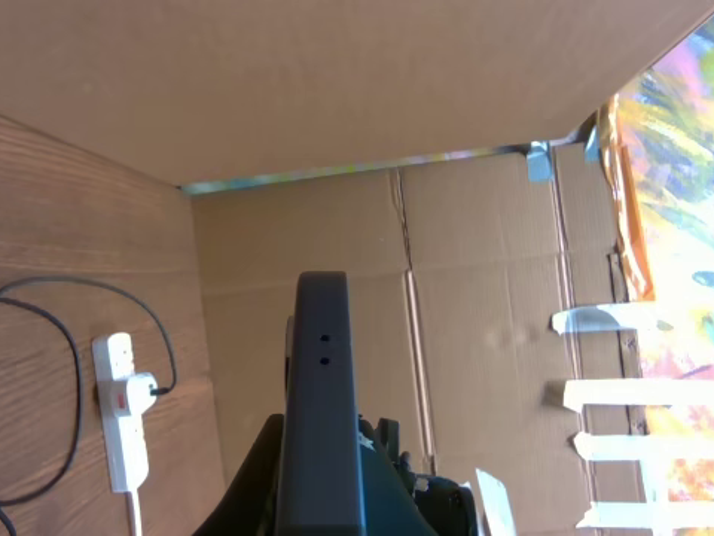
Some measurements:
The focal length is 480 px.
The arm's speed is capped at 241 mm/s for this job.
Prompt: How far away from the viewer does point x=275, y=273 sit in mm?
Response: 999

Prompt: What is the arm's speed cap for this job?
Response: The arm's speed is capped at 241 mm/s.

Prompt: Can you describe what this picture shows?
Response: A dark gripper part points into a space walled with taped cardboard, with a white power strip and dark cables on a wooden surface at the left and a colourful patterned surface at the right.

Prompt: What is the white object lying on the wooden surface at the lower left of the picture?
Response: A power strip

